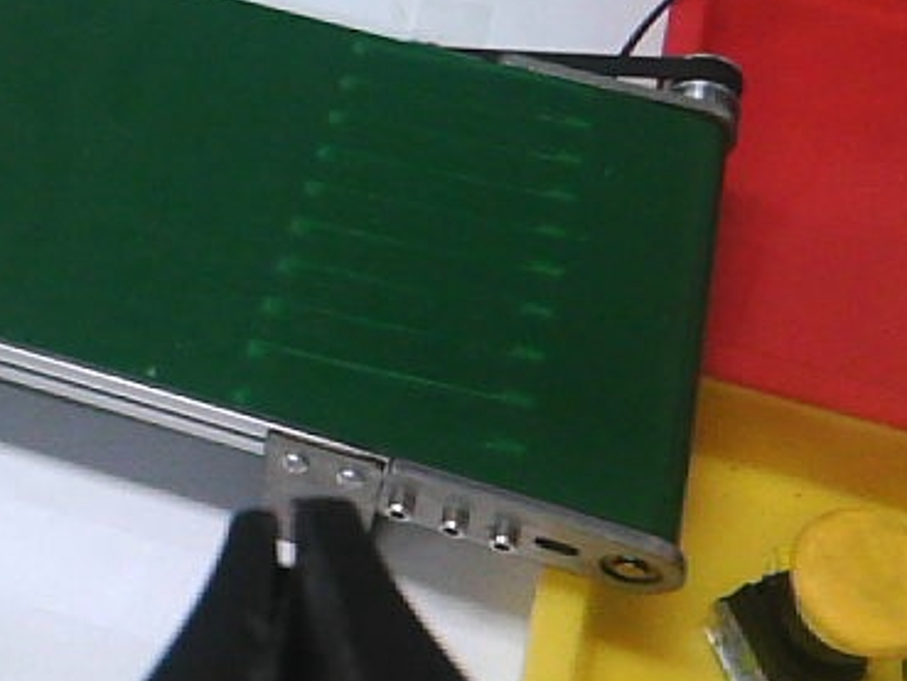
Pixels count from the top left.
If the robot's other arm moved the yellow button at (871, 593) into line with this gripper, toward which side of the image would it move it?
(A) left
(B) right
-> (A) left
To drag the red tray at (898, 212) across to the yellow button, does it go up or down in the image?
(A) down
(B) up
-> (A) down
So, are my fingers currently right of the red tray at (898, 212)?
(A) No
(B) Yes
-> (A) No
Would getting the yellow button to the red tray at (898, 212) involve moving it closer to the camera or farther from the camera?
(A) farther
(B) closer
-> (A) farther
